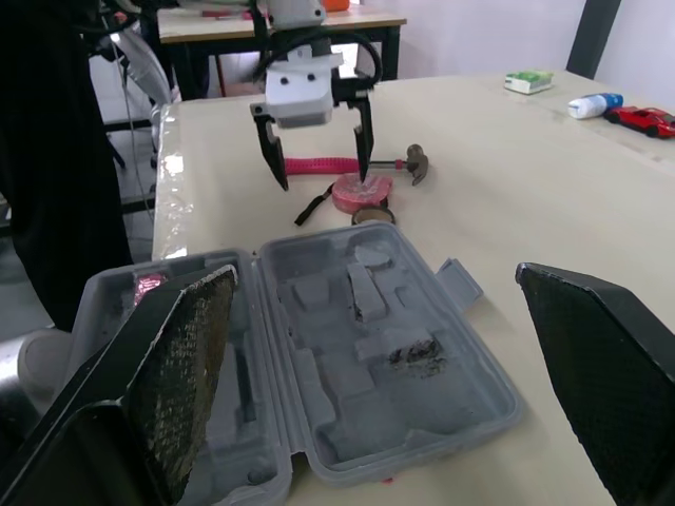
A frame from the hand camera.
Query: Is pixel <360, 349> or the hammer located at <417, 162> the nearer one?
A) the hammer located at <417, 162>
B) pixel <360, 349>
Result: B
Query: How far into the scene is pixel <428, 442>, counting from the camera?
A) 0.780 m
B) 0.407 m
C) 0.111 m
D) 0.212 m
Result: D
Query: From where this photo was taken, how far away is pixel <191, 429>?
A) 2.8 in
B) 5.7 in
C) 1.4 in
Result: A
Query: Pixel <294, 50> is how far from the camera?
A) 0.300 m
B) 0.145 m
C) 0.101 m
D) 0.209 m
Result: A
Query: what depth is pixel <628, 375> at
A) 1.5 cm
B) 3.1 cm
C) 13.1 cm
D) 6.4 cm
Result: D
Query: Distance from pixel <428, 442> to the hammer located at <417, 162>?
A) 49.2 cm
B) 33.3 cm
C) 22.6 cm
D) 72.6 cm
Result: B
